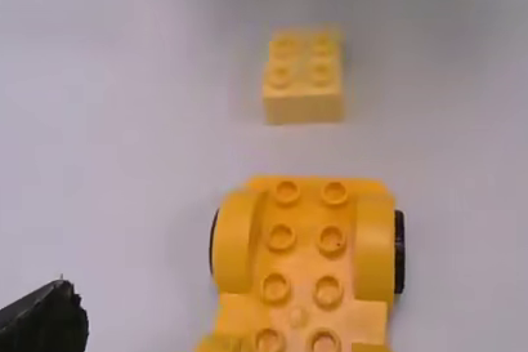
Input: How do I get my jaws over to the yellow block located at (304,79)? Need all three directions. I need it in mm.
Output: Left 7 mm, up 1 mm and forward 120 mm.
